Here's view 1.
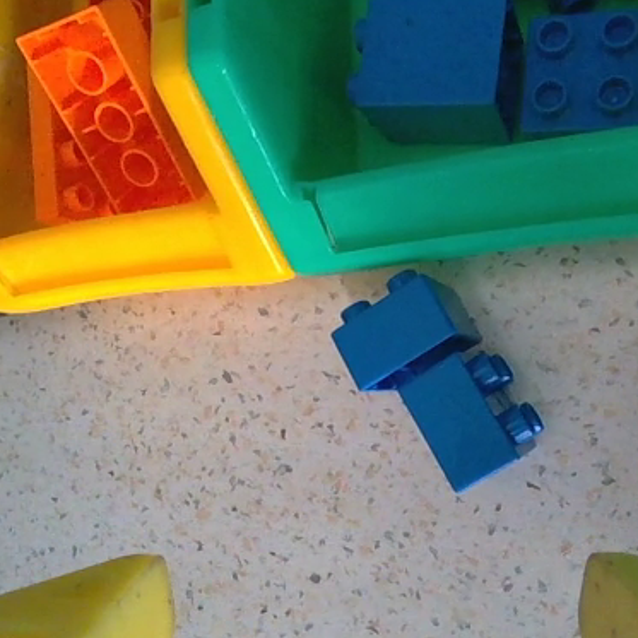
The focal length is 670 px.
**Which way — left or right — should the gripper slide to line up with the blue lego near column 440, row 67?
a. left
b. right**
b

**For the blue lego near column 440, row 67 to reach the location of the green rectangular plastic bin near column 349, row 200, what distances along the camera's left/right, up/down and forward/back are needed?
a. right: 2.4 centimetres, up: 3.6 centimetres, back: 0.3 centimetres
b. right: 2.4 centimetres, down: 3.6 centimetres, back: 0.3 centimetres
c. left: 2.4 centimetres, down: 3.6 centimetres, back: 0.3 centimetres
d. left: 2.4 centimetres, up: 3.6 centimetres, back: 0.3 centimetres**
c

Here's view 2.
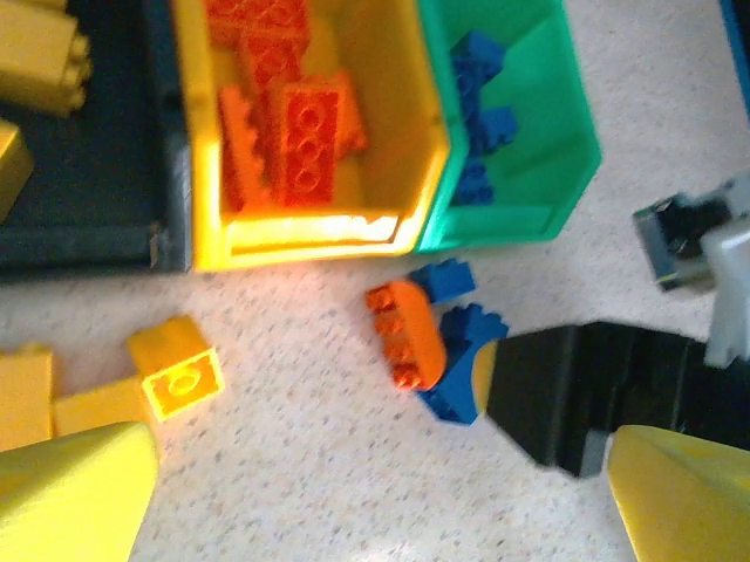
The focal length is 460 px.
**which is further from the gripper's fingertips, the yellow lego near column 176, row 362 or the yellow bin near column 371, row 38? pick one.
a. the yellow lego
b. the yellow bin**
b

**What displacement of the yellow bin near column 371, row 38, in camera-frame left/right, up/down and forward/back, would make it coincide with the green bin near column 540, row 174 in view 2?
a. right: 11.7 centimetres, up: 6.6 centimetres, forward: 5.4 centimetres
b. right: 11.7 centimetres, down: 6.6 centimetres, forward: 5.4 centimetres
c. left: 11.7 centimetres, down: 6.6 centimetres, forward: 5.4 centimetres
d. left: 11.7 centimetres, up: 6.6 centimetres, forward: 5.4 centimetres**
b

